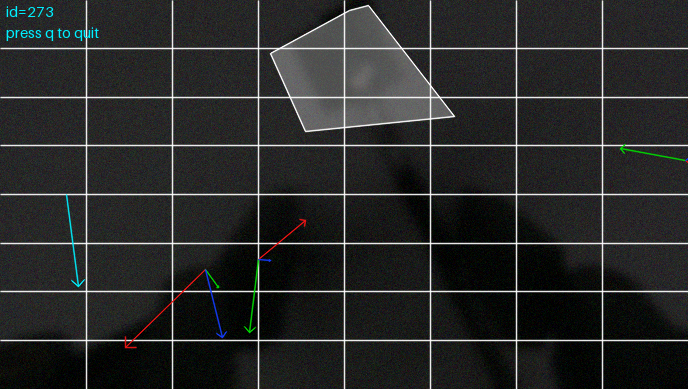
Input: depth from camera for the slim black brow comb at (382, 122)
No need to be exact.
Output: 103 mm
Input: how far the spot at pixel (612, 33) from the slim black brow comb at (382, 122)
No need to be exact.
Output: 72 mm
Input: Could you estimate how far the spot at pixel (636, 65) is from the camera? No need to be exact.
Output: 103 mm
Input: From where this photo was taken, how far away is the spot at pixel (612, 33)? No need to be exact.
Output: 101 mm
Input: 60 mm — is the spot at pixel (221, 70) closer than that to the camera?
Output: no
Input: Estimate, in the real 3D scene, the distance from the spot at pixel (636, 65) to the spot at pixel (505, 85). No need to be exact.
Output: 39 mm
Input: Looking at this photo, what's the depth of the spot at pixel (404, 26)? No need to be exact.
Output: 101 mm
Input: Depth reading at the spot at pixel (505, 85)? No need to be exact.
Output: 103 mm
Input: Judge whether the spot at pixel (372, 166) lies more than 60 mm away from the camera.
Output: yes
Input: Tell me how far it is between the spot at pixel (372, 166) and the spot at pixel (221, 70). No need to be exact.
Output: 52 mm
